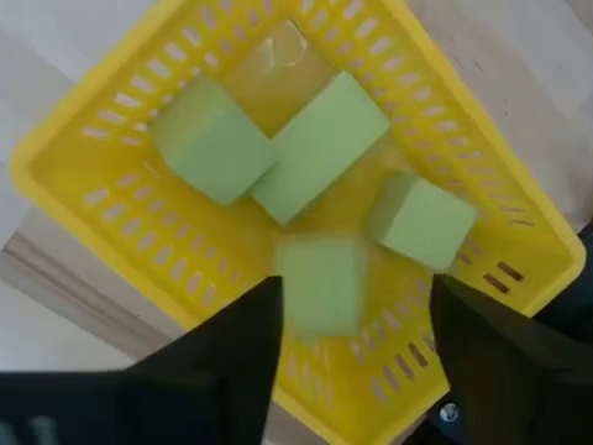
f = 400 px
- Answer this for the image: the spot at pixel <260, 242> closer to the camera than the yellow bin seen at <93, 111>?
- nope
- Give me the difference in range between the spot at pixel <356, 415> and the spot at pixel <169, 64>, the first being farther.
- 3.1 cm
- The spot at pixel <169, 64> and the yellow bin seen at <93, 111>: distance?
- 2.8 cm
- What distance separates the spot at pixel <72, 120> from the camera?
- 11.8 cm
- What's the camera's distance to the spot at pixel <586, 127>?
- 19.2 cm
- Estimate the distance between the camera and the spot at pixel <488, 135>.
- 12.4 cm
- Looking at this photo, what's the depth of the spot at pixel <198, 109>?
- 14.4 cm
